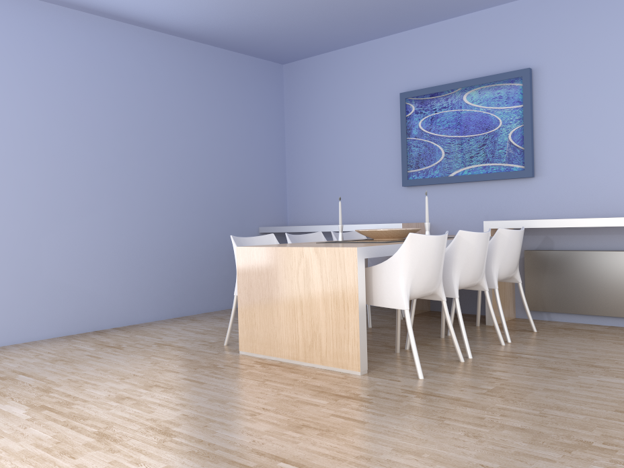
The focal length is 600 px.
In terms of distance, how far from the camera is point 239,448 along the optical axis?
7.53ft

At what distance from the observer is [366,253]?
340cm

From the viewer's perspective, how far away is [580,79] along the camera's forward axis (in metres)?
4.75

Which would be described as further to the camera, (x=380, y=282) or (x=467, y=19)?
(x=467, y=19)

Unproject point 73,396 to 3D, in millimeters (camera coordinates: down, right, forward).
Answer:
(838, -1231, 3065)

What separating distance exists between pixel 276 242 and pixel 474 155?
1997mm

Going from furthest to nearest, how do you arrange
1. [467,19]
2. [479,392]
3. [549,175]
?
[467,19] → [549,175] → [479,392]

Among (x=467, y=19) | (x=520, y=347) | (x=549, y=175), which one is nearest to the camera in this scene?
(x=520, y=347)

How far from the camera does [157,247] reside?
18.1ft

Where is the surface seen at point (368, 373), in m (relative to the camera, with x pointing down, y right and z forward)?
(0.79, 0.32, 3.38)

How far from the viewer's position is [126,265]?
527 cm

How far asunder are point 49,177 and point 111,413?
264cm

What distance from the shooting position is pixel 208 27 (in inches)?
215

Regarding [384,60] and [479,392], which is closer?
[479,392]

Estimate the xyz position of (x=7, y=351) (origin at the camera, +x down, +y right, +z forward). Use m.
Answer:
(0.85, -2.20, 4.28)

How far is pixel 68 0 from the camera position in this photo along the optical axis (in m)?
4.72

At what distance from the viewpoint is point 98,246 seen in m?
5.07

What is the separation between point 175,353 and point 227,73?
3279 mm

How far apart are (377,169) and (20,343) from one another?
3584 mm

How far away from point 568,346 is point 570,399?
4.10 ft

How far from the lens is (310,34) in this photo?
5.79 metres

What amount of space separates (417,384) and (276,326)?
1.02 m

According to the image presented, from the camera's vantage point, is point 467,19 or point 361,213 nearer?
point 467,19
